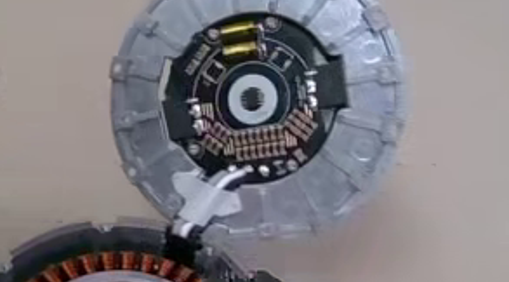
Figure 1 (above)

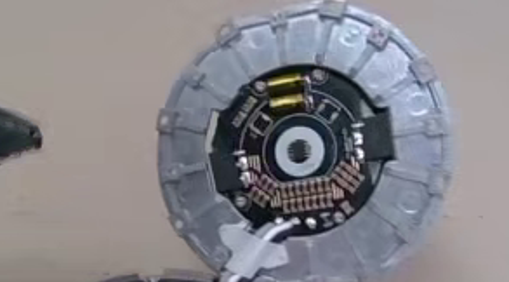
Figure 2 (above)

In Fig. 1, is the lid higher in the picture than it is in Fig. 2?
yes
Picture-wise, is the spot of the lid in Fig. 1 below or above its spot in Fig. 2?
above
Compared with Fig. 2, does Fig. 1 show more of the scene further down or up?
down
